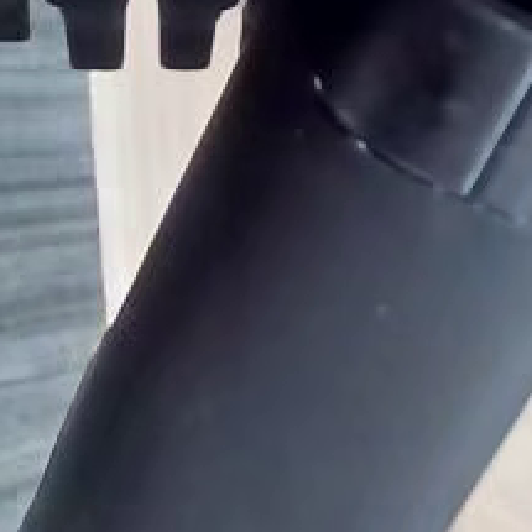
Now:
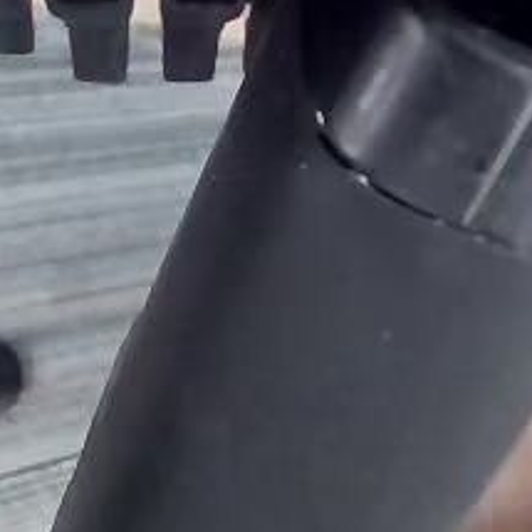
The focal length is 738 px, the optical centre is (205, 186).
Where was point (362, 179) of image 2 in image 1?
moved
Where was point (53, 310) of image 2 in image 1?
out of view
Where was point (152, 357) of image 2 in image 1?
on the gripper
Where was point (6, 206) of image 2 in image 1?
out of view
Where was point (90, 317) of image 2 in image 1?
out of view
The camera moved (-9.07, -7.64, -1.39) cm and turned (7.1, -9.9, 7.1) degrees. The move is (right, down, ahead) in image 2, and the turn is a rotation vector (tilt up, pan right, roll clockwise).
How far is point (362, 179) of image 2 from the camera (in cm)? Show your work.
Same point in image 1: it moved, so can't triangulate
Estimated depth ≈ 4.8 cm
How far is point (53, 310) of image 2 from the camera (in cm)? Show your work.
Same point in image 1: out of view, so can't triangulate
Estimated depth ≈ 58.9 cm
